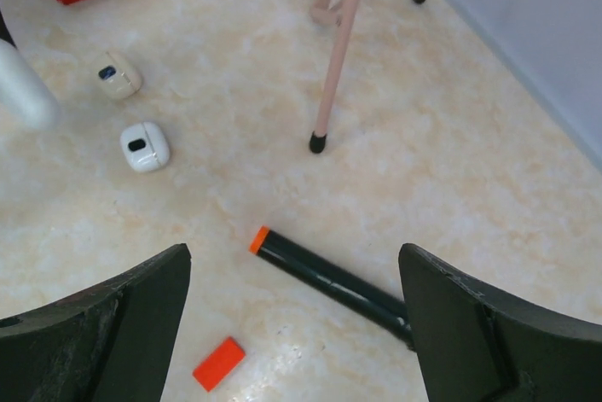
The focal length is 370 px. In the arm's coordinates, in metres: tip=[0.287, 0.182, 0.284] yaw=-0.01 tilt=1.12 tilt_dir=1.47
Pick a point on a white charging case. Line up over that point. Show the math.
White charging case: at (16, 86)
Spot straight below the gripper: (251, 275)
Offset right in the picture ≈ -0.170 m
Offset up in the picture ≈ 0.114 m
Picture right, in the arm's axes = (cos(yaw), sin(yaw)) = (cos(-0.01), sin(-0.01)) = (1.000, -0.010)
Picture up, in the arm's axes = (-sin(yaw), cos(yaw)) = (0.010, 1.000)
Move = offset right × picture right + offset up × picture up = -0.170 × (1.000, -0.010) + 0.114 × (0.010, 1.000) = (-0.169, 0.116) m
New position = tip + move = (0.287, 0.182) + (-0.169, 0.116) = (0.118, 0.298) m
Distance to move = √((-0.169)² + 0.116²) = 0.205 m
Already lined up (within 0.02 m)? 0.205 ≥ 0.02, so no
